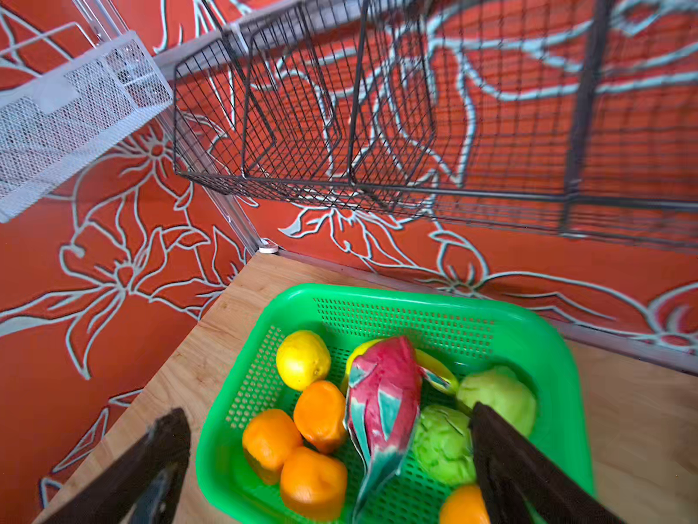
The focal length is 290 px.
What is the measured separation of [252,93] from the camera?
0.381m

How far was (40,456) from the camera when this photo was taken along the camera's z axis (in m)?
0.466

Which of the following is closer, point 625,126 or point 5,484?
point 625,126

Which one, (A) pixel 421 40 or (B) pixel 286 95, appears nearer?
(A) pixel 421 40

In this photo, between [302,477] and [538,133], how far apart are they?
392mm

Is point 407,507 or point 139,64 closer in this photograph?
point 407,507

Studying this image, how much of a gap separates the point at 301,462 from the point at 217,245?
1.648ft

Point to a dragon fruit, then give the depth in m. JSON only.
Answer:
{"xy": [384, 398], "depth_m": 0.326}

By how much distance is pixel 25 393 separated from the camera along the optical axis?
435 millimetres

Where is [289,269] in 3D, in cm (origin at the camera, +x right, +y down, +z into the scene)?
(-13.3, 1.4, 63.3)

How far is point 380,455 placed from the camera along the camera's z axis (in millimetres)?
311

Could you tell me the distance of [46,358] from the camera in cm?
44.9

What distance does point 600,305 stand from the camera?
0.382 meters

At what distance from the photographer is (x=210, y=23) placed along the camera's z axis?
1.161ft

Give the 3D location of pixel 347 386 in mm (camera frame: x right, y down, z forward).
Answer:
(-5, 156, 397)

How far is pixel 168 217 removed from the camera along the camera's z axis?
0.571 metres

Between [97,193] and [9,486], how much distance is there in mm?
458

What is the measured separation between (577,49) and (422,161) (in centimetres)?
16.1
